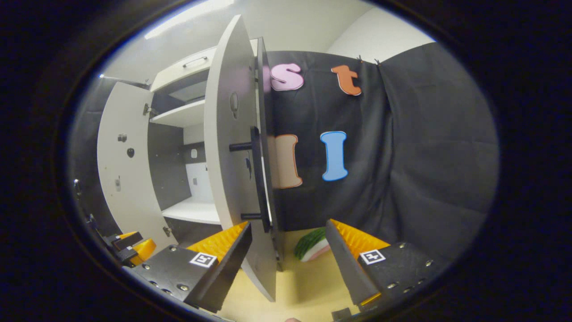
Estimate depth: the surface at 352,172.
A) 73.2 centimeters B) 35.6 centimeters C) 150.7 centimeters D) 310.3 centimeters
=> A)
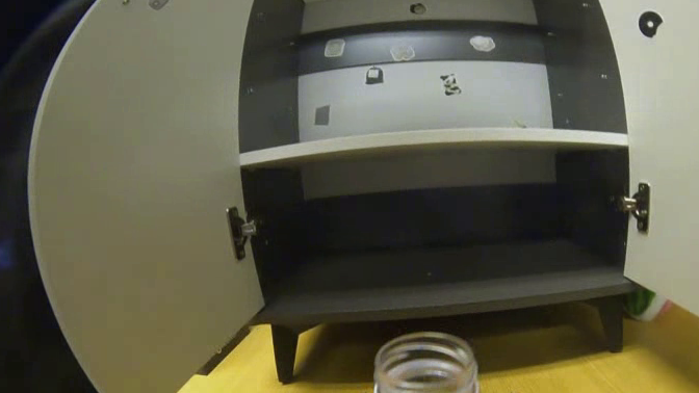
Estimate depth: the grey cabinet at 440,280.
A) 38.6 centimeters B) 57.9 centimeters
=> A)
